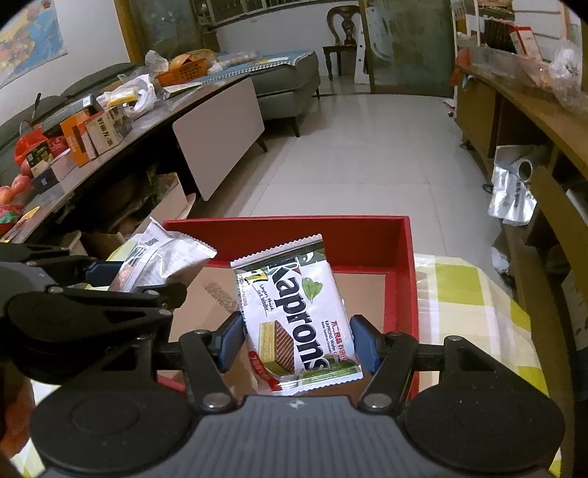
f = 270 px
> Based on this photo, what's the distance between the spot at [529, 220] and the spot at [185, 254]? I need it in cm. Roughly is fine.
60
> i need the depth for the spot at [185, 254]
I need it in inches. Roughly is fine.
7
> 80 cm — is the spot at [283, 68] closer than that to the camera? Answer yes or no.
no
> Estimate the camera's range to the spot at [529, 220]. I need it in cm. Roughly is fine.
40
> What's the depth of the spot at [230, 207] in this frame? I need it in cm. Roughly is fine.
94
